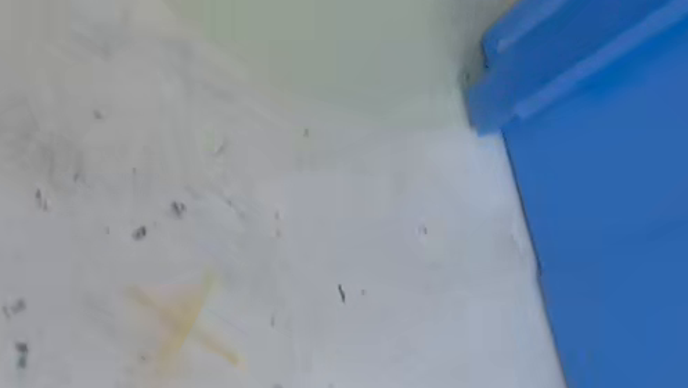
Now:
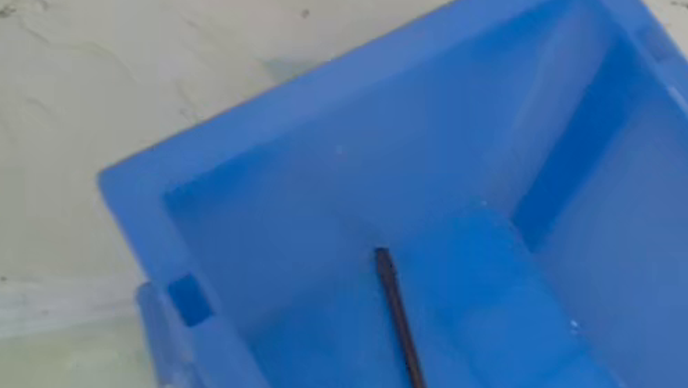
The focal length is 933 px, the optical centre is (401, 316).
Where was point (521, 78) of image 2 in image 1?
out of view
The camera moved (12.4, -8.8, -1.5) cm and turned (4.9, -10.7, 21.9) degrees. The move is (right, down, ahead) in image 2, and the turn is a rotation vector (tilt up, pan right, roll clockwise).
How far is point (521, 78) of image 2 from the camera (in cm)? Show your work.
Same point in image 1: out of view, so can't triangulate
Depth ~ 28.3 cm
